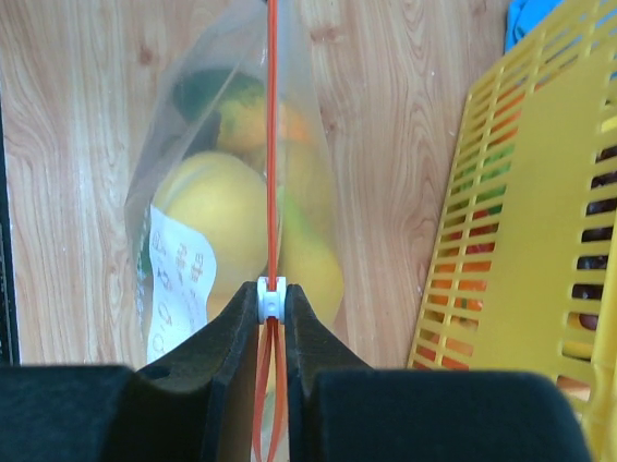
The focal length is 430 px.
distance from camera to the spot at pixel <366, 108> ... 16 in
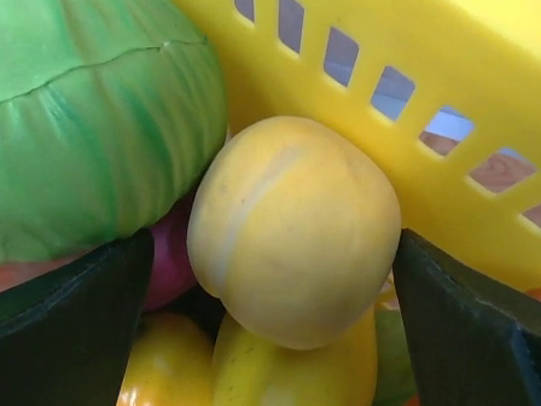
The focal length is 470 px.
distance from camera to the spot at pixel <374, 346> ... 7 in
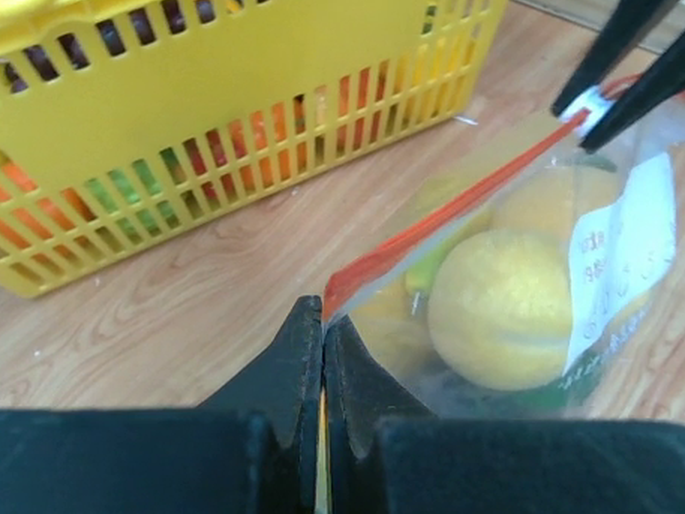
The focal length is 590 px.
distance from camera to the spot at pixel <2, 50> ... 9 in
